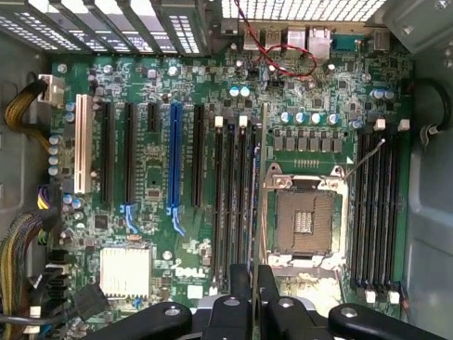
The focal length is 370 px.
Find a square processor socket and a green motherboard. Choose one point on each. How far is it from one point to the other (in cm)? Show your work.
Square processor socket: pixel (304, 212), depth ≈ 32.5 cm
Green motherboard: pixel (184, 136), depth ≈ 32.8 cm
Offset across the image ≈ 12.6 cm
Depth offset = 32.8 - 32.5 = 0.3 cm
Total distance = sqrt(offset across the image^2 + depth offset^2) = sqrt(12.6^2 + 0.3^2) = 12.6 cm
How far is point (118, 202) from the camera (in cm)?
33.2
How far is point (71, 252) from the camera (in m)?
0.335
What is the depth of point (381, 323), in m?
0.097
